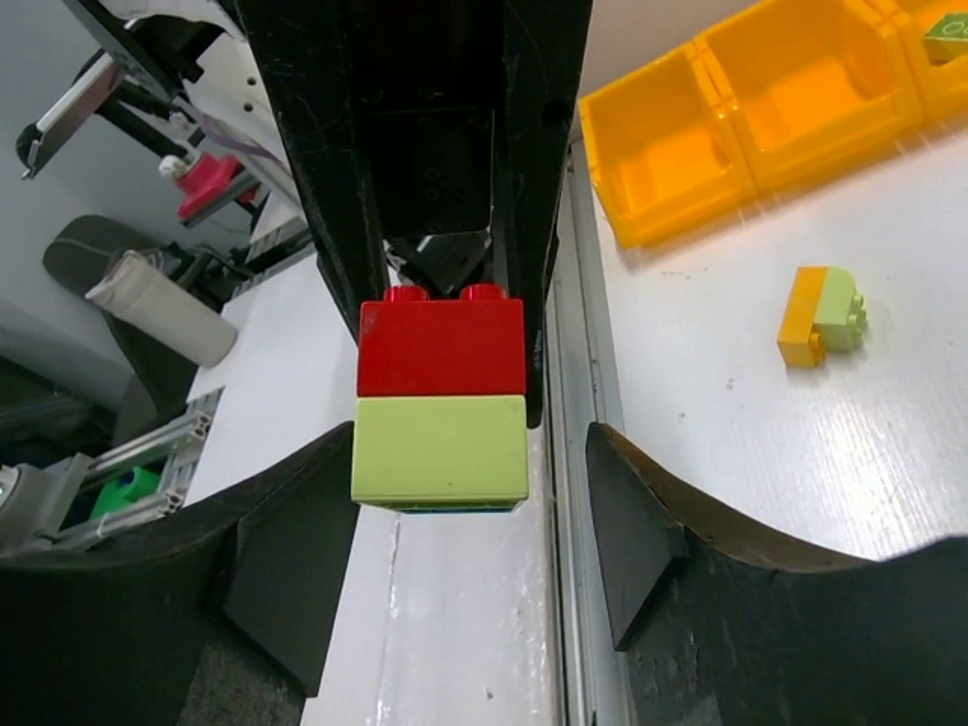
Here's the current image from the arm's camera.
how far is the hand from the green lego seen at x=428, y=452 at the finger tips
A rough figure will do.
0.04 meters

